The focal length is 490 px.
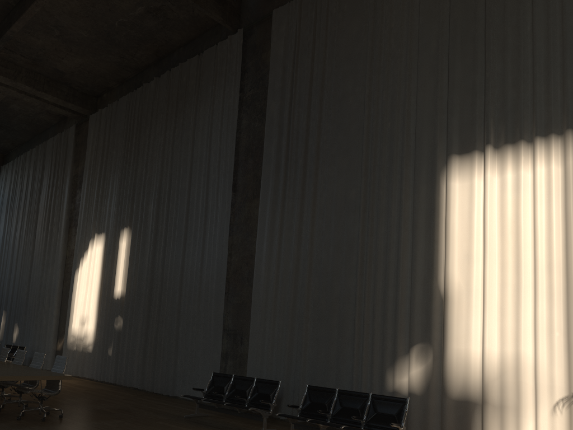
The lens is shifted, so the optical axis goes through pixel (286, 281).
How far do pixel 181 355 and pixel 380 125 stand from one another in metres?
6.75

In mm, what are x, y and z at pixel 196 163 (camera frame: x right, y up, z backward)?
(-2221, 2893, -12087)

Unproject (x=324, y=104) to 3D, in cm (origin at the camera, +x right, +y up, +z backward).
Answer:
(73, 339, -945)

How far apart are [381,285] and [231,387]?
3290 millimetres

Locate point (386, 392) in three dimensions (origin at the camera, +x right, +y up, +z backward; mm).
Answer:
(1576, -1735, -7714)

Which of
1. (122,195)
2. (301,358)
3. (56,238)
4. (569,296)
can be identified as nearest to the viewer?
(569,296)

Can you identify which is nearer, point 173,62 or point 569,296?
point 569,296

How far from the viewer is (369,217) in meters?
8.33

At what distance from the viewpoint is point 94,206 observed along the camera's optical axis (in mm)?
15438

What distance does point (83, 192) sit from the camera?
16262mm

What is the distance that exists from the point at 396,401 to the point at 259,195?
5.57 metres

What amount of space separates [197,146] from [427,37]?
20.1ft

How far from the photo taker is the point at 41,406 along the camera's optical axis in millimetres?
8145

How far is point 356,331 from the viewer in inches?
323

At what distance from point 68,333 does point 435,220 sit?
491 inches

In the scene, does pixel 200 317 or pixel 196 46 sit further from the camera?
pixel 196 46

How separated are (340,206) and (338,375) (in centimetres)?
297

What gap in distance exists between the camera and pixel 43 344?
16784 millimetres

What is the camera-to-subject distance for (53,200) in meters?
17.8

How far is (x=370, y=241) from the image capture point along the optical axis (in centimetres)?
827

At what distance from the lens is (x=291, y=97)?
33.0 feet

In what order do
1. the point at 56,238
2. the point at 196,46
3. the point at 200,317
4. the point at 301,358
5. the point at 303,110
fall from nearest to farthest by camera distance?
1. the point at 301,358
2. the point at 303,110
3. the point at 200,317
4. the point at 196,46
5. the point at 56,238

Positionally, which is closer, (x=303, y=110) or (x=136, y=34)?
(x=303, y=110)
